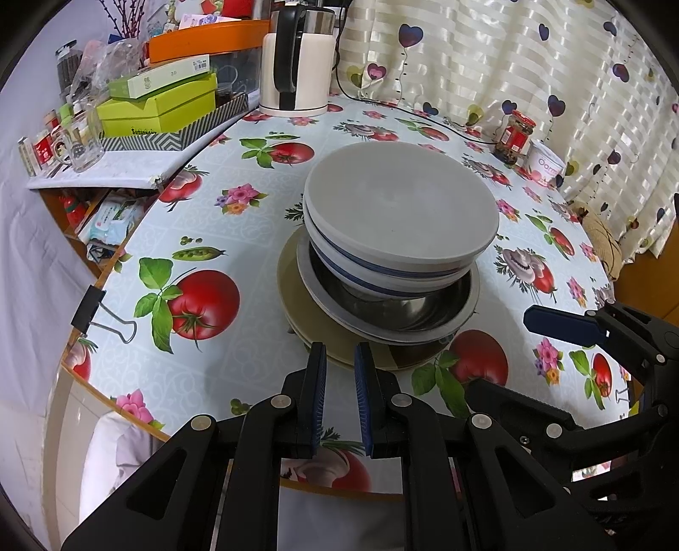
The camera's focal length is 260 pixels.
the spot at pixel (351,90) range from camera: 21 inches
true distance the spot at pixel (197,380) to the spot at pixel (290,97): 19 inches
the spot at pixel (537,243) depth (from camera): 12 inches
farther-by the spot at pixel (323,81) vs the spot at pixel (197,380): 9 inches
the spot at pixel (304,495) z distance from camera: 5 inches
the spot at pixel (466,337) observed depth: 8 inches
